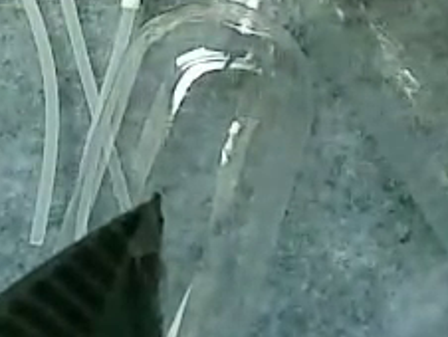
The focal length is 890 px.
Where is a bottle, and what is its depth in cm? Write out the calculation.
Location: (205, 117)
Opposite edges: (73, 192), (273, 251)
Size in pixels = sqrt((273 - 73)^2 + (251 - 192)^2) = 209 px
Real size: about 4.7 cm
Distance from the camera = focal length * real size / size in pixels = 890 * 4.7 / 209 = 20.0 cm
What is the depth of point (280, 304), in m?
0.199
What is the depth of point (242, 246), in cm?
20.2
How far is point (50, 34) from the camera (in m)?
0.211
